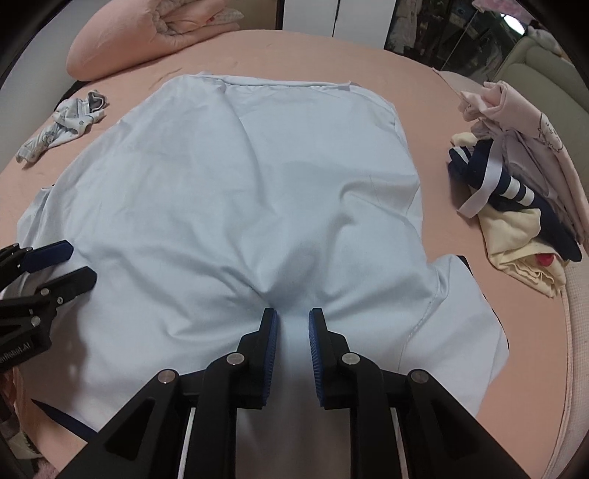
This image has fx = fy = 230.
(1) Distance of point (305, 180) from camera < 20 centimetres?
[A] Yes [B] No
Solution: [A]
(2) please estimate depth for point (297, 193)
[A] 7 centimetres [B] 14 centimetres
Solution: [B]
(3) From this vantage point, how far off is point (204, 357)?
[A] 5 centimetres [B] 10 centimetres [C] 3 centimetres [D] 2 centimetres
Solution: [B]
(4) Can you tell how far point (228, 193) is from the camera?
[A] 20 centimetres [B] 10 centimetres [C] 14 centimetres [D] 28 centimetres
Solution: [C]
